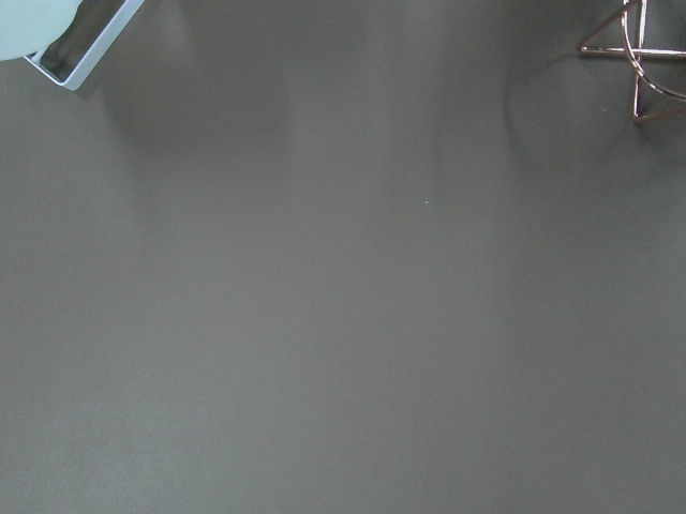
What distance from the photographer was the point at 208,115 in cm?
32.9

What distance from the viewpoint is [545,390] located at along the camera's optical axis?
1.135ft

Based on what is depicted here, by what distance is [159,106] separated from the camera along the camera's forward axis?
0.328 meters

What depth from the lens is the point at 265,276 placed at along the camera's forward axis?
33.8cm

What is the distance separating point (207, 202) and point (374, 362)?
0.157 meters

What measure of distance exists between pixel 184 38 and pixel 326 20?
9.3 centimetres

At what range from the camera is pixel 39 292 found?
33.9cm

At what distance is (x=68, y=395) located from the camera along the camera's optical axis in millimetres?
345

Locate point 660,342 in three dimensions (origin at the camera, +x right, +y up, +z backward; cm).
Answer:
(21.9, -5.7, -34.3)

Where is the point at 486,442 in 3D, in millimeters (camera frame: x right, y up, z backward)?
(100, -128, -349)

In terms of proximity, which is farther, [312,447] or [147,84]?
[312,447]

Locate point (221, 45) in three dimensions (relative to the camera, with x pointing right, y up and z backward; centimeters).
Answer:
(-8.0, 14.0, -32.5)

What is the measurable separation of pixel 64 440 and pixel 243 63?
0.942 feet

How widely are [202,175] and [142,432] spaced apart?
0.601 feet

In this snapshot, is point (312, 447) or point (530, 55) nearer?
point (530, 55)

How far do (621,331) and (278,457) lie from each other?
0.253 m

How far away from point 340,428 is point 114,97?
0.270 m

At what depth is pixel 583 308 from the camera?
0.341 meters

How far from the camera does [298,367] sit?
344 mm

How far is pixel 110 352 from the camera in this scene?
343mm
